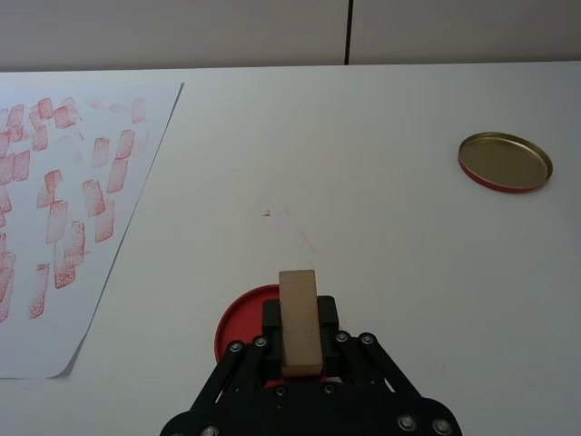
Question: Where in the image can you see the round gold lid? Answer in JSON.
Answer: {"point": [504, 163]}

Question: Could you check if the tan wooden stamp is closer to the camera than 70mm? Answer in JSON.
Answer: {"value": false}

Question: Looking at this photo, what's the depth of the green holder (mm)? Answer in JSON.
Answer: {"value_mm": null}

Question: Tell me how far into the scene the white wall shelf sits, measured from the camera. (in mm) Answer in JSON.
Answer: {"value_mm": null}

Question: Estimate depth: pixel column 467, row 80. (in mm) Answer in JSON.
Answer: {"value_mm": 359}

